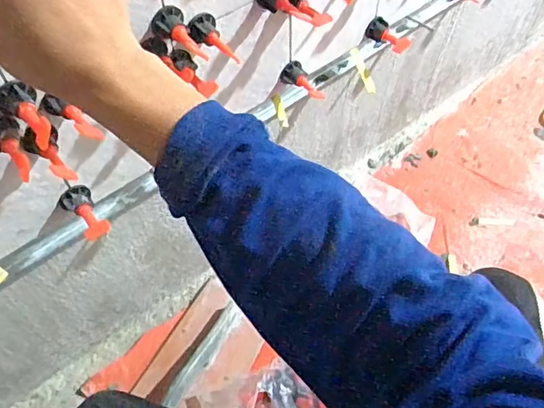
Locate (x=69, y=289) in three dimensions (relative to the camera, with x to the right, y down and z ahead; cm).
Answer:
(-27.0, 11.3, 69.9)

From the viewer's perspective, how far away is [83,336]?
0.810 metres

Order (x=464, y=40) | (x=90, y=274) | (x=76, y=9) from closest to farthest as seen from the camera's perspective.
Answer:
(x=76, y=9)
(x=90, y=274)
(x=464, y=40)

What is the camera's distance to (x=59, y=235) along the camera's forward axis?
59.2cm

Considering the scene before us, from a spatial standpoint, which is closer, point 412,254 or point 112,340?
point 412,254

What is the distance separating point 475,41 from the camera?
1035 millimetres

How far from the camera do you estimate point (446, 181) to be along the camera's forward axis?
1.044 meters

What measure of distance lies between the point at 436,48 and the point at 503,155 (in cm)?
29.3

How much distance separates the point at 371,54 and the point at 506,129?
1.616 ft

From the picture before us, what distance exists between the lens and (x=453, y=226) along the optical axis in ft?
3.231

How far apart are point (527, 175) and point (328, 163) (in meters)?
0.425

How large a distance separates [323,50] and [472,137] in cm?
56.6

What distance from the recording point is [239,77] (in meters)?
0.598

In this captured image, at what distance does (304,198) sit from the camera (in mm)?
281

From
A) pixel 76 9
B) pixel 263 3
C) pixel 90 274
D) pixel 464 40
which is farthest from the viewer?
pixel 464 40

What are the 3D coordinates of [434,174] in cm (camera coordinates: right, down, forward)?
(33.3, -6.1, 105.5)

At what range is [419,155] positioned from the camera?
3.542 ft

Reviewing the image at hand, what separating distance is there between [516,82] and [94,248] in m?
1.006

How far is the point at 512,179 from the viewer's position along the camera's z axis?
104.1cm

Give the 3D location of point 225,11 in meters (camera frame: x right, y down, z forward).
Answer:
(-0.047, -0.194, 0.520)

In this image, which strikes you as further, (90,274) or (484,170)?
(484,170)

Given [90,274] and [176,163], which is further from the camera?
[90,274]

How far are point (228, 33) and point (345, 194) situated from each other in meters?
0.314
